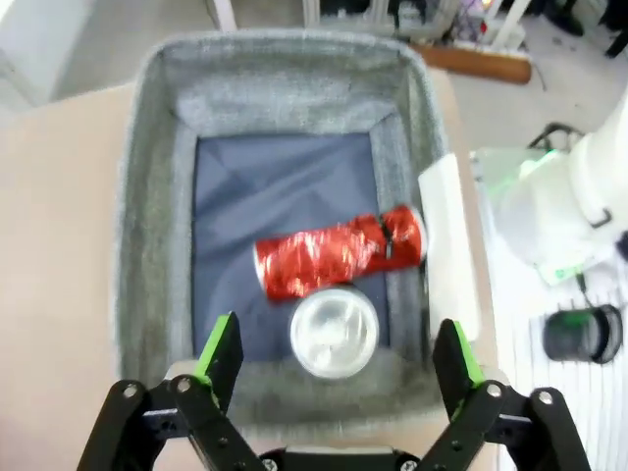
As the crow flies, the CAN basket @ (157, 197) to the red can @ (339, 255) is 15.3 cm.
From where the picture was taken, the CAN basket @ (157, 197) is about 27.0 cm away.
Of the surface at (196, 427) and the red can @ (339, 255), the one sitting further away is the red can @ (339, 255).
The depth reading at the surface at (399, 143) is 30.4 cm.
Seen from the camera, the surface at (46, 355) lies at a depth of 28.1 cm.
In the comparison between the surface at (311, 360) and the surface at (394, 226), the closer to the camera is the surface at (311, 360).
